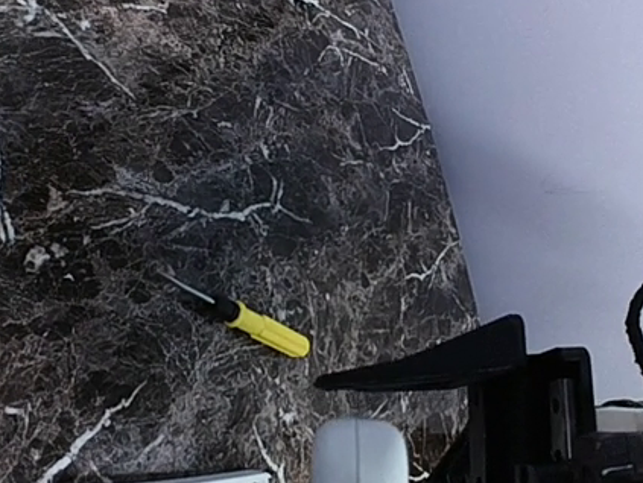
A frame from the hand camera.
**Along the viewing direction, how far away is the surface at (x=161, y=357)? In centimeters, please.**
around 31.1 cm

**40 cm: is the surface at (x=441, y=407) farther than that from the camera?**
yes

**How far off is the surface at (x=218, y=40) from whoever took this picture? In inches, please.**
around 16.2 in

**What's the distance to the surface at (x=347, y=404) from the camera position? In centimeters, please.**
around 45.3 cm

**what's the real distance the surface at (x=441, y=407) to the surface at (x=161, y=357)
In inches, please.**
around 15.9 in

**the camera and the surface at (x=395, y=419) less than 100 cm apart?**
yes

